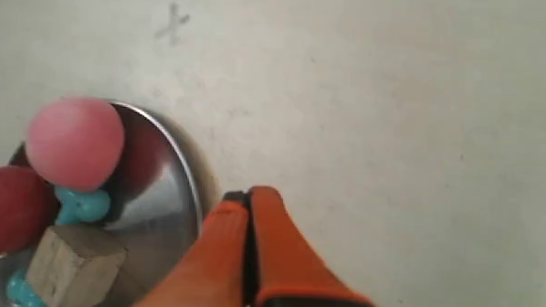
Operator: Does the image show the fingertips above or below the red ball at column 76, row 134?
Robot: Below.
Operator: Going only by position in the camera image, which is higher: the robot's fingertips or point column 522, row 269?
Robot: The robot's fingertips.
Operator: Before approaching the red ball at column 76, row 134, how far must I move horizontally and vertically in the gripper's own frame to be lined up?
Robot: Left: 13.7 centimetres, down: 7.6 centimetres.
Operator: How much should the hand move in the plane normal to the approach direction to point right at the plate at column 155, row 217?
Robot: Left: 8.0 centimetres, down: 15.4 centimetres.
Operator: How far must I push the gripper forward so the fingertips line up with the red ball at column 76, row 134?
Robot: About 22.9 centimetres.
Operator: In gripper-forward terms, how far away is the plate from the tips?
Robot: About 22.9 centimetres.
